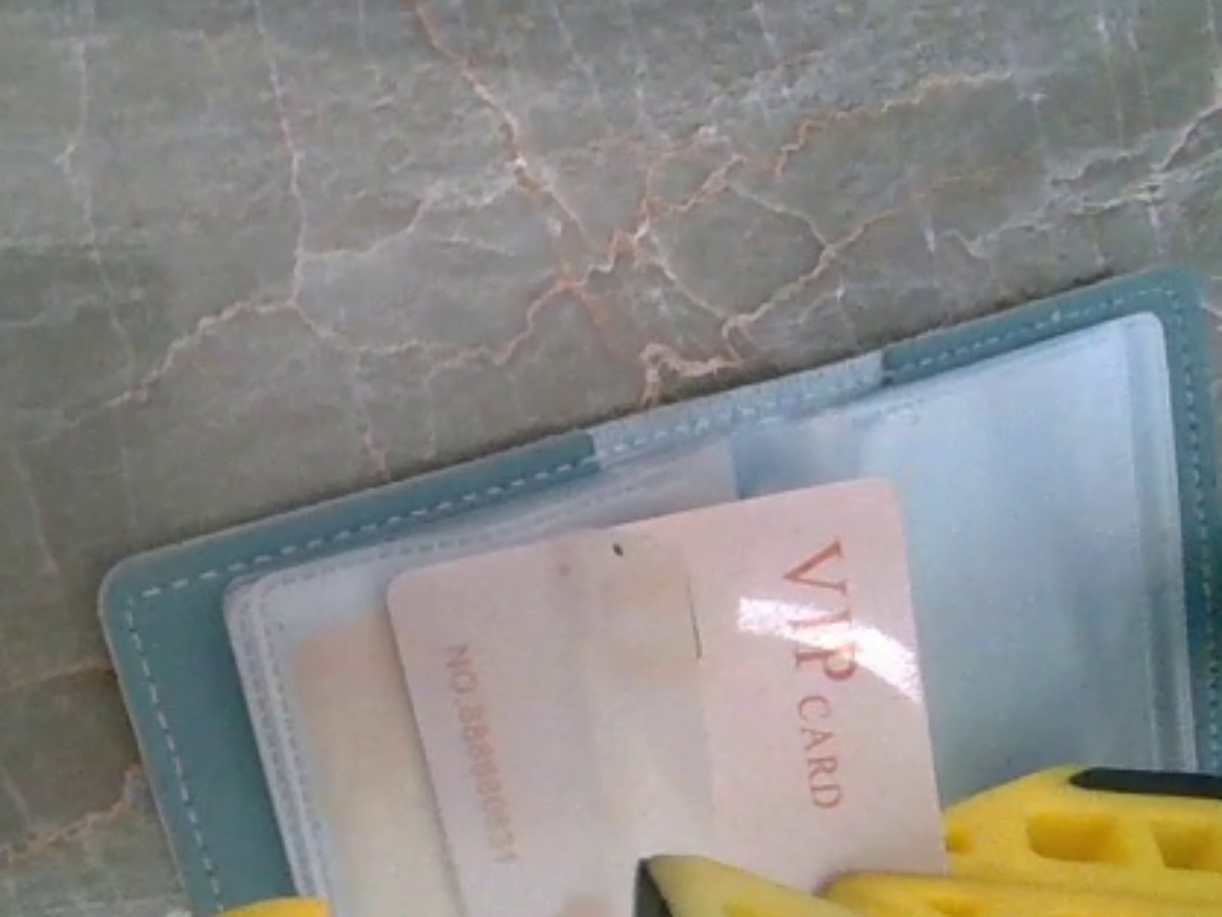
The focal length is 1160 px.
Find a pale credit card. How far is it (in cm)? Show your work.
Location: (688, 680)
Edges: (461, 895), (934, 790)
Span in pixels = √((934 - 461)² + (895 - 790)²) = 485 px
Real span ≈ 5.5 cm
Distance = focal length · real span / span in pixels = 1160 · 5.5 / 485 = 13.2 cm
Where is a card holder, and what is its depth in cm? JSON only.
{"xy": [1085, 583], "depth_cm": 17.3}
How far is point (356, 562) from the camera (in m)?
0.132
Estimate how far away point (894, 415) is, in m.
0.156
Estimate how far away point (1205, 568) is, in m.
0.182
